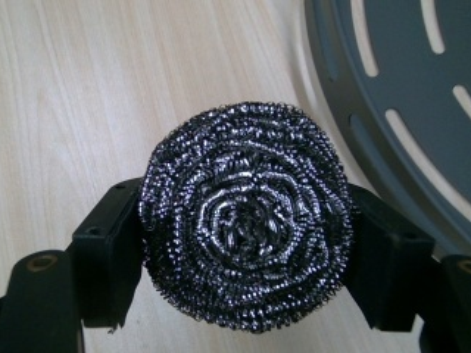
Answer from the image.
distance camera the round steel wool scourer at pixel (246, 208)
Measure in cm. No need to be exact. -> 6 cm
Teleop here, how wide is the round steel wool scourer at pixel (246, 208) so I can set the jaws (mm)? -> 45 mm
